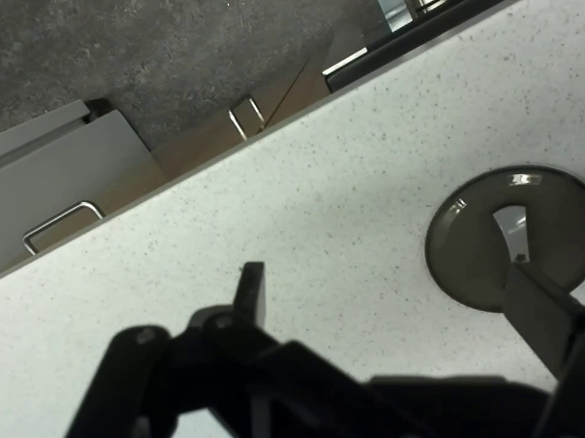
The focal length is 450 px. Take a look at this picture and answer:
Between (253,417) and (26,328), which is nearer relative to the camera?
(253,417)

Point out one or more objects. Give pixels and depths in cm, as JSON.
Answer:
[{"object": "lid", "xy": [468, 250], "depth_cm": 30.1}]

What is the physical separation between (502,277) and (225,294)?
0.205 meters

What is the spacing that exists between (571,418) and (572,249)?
256mm

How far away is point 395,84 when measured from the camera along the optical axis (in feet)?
0.867

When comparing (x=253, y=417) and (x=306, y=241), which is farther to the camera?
(x=306, y=241)

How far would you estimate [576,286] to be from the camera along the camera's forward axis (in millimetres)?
303

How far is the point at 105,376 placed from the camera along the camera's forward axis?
0.312ft

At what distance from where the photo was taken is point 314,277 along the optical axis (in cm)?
33.7

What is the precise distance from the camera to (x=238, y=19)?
110.8cm

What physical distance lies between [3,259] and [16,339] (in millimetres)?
389

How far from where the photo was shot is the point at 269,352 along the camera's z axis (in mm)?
96

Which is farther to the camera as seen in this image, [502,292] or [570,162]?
[502,292]

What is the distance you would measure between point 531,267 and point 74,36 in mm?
1321

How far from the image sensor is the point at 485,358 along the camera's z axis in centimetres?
35.3

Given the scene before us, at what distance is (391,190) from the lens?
297 mm

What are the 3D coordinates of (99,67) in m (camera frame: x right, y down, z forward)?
(-0.521, -0.409, 1.211)

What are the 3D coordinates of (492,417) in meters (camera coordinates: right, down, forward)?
(0.038, 0.038, 0.085)
